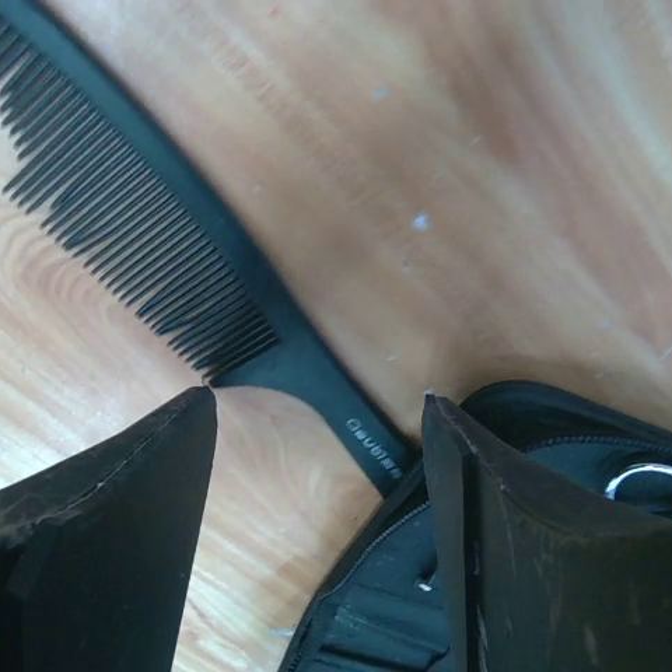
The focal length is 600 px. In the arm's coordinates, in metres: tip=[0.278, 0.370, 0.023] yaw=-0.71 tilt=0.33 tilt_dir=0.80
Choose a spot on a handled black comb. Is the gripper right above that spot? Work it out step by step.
Handled black comb: pixel (142, 217)
Spot straight below the gripper: (316, 387)
Gap right in the picture ≈ -0.037 m
Gap up in the picture ≈ 0.047 m
Picture right, in the arm's axes = (cos(yaw), sin(yaw)) = (cos(-0.71), sin(-0.71)) = (0.758, -0.652)
Picture up, in the arm's axes = (-sin(yaw), cos(yaw)) = (0.652, 0.758)
Move = gap right × picture right + gap up × picture up = -0.037 × (0.758, -0.652) + 0.047 × (0.652, 0.758) = (0.003, 0.060) m
New position = tip + move = (0.278, 0.370) + (0.003, 0.060) = (0.281, 0.430) m
Distance to move = √(0.003² + 0.060²) = 0.060 m
Lined up (within 0.02 m)? 0.060 ≥ 0.02, so no
